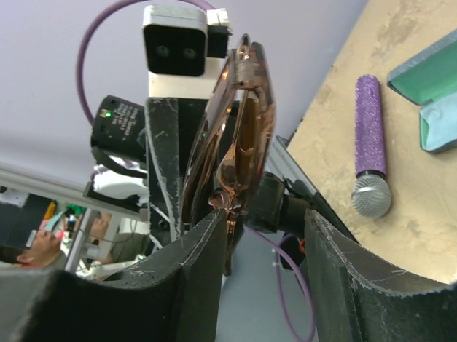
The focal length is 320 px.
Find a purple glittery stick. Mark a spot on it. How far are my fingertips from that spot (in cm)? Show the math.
Where the fingertips would meet: pixel (264, 235), depth ≈ 14.8 cm
Purple glittery stick: pixel (370, 159), depth ≈ 43.1 cm
Forward = object depth - fingertip depth = 43.1 - 14.8 = 28.3 cm
Right of the fingertips ≈ 14.1 cm
Down from the fingertips ≈ -5.3 cm
Distance = √(forward² + right² + down²) = √(28.3² + 14.1² + (-5.3)²) = 32.1 cm
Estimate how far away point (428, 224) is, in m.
0.366
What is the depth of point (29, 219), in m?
0.977
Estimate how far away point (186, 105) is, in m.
0.220
